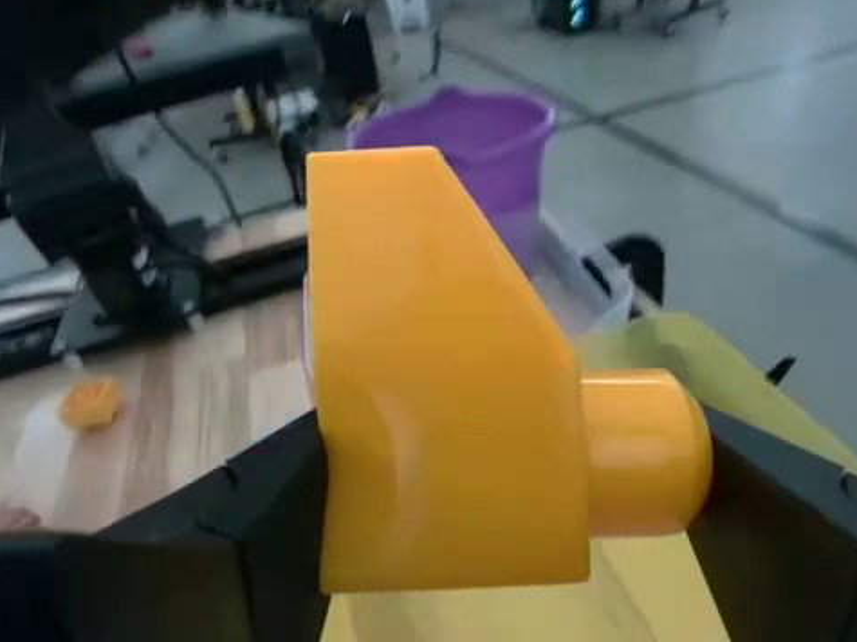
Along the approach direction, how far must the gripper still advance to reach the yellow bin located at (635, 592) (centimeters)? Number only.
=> 12.4
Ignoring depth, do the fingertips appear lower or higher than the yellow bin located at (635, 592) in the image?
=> higher
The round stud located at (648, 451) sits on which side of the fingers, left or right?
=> right
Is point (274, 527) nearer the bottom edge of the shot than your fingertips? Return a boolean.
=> true
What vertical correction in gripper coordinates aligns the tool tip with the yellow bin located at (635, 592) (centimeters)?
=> 16.8 down
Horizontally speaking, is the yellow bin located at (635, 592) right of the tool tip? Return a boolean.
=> true
